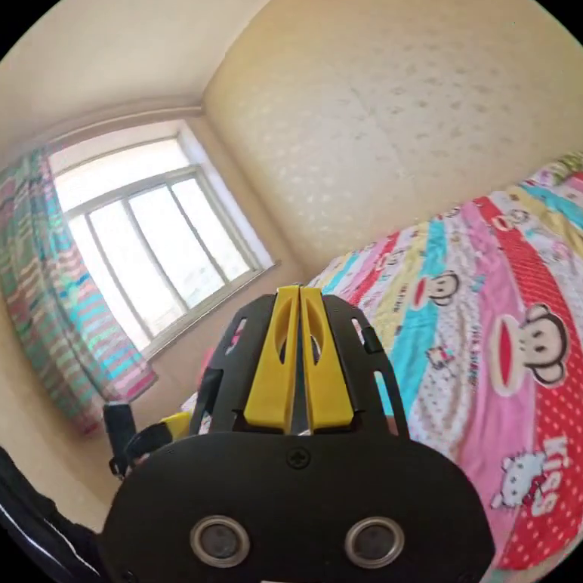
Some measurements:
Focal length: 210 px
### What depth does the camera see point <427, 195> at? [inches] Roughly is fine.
approx. 50 inches

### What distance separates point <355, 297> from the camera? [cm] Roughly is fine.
approx. 99 centimetres

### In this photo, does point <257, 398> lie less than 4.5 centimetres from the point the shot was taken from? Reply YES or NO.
NO

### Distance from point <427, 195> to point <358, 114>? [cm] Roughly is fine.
approx. 80 centimetres

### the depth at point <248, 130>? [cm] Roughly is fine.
approx. 185 centimetres

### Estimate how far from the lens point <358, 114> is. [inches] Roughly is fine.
approx. 48 inches

